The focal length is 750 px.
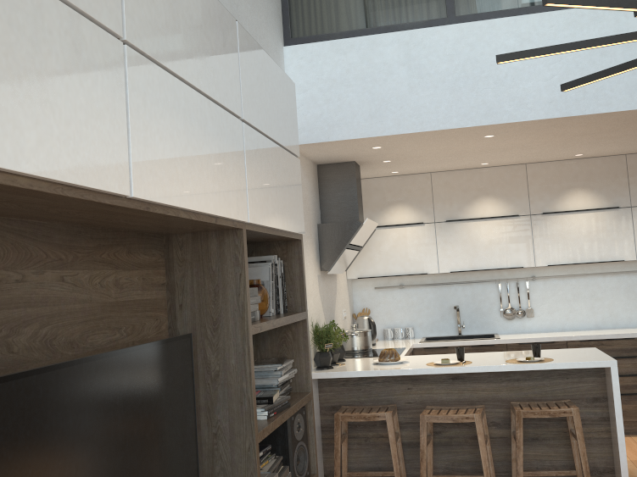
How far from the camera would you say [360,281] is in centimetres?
744

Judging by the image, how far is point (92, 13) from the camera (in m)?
1.68

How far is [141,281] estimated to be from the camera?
2613mm

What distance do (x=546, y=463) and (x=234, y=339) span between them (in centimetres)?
304

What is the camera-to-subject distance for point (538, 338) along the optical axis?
652 cm

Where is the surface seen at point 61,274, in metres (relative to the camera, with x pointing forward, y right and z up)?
(2.10, -0.72, -0.10)

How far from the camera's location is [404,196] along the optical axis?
7.07 metres

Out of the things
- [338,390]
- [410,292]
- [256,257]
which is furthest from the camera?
[410,292]

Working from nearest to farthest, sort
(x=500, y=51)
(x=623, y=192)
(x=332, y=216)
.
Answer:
(x=500, y=51), (x=332, y=216), (x=623, y=192)

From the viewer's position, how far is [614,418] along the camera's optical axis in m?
4.73

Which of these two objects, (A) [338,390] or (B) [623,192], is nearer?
(A) [338,390]

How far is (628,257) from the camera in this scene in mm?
6671

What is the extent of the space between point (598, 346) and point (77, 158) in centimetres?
576

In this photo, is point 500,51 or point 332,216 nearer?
point 500,51

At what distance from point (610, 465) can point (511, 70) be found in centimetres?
262

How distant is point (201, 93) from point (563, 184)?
510 cm

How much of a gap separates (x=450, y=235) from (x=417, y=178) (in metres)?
0.61

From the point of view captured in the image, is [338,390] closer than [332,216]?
Yes

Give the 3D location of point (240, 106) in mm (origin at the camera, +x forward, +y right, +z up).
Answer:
(2797, -292, 495)

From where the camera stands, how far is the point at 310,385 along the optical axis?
3719mm

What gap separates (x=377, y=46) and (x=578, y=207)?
2.77m

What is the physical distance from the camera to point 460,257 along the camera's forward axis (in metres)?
6.95

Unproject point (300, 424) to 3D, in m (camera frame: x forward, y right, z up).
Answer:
(3.58, -0.08, -0.88)
